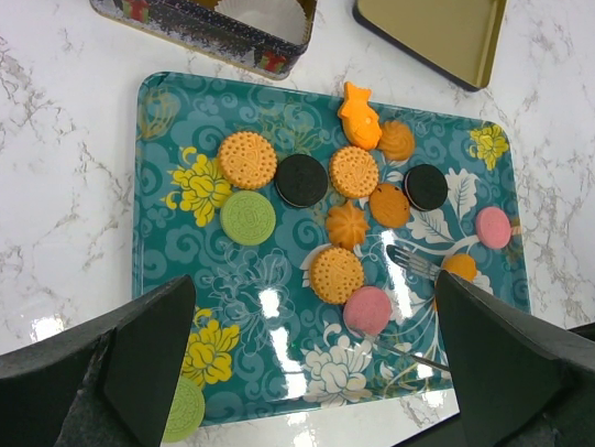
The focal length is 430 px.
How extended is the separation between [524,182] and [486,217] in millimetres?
88

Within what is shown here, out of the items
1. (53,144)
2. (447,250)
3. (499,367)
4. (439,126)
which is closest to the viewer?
(499,367)

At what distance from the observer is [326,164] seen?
15.30 inches

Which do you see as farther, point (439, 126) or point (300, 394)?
point (439, 126)

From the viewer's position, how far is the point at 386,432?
36.7 cm

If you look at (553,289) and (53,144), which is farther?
(553,289)

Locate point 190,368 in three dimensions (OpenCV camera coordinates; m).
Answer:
(-0.078, 0.106, 0.318)

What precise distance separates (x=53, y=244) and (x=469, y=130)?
405 mm

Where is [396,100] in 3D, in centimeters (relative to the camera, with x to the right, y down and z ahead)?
(10.1, -12.5, 43.7)

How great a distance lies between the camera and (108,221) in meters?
0.321

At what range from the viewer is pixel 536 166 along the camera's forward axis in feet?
1.620

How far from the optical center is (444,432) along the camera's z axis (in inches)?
15.09

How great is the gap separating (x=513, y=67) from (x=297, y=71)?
288mm

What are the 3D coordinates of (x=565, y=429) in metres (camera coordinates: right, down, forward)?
(0.044, 0.034, 0.067)

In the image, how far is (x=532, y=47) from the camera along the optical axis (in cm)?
53.2

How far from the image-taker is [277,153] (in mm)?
374

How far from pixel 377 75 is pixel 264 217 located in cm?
19.9

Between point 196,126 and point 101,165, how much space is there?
78 mm

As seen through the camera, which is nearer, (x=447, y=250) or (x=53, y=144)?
(x=53, y=144)

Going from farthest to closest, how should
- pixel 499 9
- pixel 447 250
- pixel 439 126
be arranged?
pixel 499 9
pixel 439 126
pixel 447 250

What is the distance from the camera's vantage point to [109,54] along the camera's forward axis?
34.4cm

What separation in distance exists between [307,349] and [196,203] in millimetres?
148

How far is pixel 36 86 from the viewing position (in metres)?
0.321
